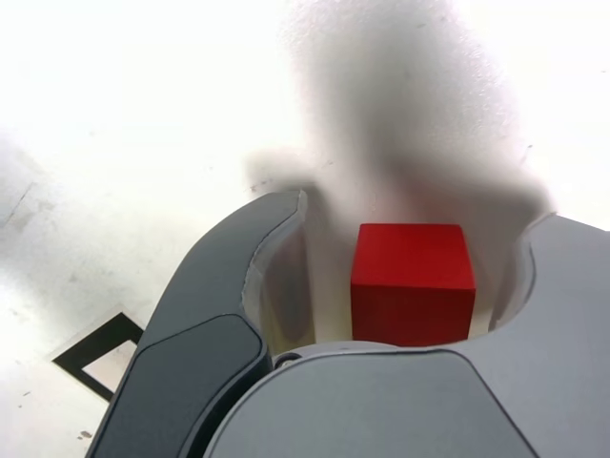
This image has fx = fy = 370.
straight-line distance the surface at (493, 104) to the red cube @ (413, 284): 6.5 centimetres
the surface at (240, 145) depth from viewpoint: 14.9 centimetres
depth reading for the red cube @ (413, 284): 12.0 centimetres
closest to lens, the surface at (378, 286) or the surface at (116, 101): The surface at (378, 286)
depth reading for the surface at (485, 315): 16.6 centimetres
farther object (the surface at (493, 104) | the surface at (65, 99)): The surface at (65, 99)
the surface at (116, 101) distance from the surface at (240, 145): 5.4 centimetres
